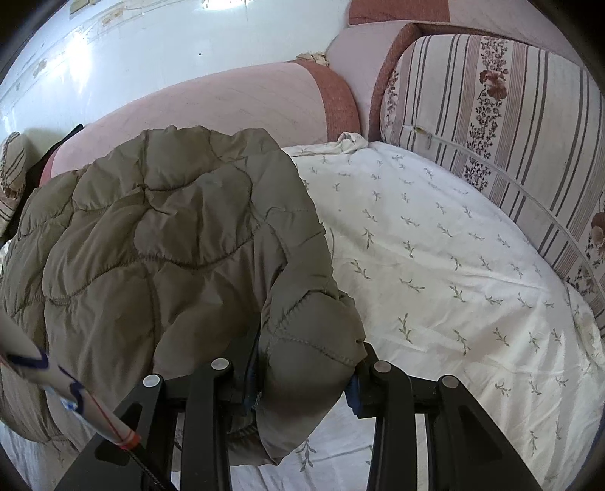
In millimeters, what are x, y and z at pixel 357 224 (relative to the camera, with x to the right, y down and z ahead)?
(68, -42, 262)

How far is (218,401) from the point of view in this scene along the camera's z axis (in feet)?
0.193

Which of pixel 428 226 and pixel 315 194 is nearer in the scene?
pixel 428 226

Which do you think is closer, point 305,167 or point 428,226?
point 428,226

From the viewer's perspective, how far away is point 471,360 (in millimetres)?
142

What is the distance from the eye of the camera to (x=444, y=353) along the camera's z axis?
15.2cm

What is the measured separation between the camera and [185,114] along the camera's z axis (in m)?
0.331

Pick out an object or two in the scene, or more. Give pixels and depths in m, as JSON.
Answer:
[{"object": "jacket", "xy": [159, 234], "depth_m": 0.149}]

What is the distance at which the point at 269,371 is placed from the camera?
8.3 centimetres

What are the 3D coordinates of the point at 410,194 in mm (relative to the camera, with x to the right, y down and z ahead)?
(165, -97, 306)

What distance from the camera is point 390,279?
206 mm

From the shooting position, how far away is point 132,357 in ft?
0.351

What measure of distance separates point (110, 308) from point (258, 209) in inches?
4.74

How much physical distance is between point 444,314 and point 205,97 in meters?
0.501

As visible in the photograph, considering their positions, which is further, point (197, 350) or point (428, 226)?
point (428, 226)

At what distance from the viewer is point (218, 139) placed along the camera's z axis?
0.641 feet

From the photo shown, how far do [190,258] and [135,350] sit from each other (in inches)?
2.82

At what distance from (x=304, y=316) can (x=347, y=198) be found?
0.245 m
